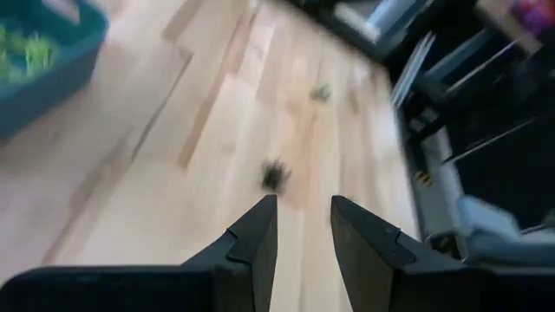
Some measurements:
(1) What distance is the black spider from the robot's fingertips?
Solution: Around 195 mm.
